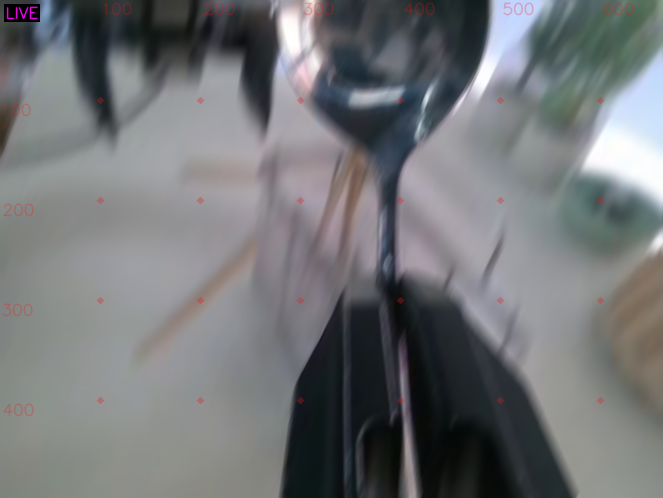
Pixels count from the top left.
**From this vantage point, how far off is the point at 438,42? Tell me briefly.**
Estimated at 11.7 cm.

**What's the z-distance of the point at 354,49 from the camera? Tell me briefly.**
It's about 12.0 cm away.

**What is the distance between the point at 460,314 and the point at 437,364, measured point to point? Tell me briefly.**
It comes to 1.3 cm.

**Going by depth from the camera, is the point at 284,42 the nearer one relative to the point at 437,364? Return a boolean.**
False

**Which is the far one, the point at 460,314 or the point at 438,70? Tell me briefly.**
The point at 438,70, by depth.

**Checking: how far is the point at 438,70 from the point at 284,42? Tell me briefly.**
It's about 4.2 cm.

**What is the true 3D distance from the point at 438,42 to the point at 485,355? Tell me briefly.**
~8.6 cm

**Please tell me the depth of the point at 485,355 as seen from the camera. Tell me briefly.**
It's about 6.9 cm away.

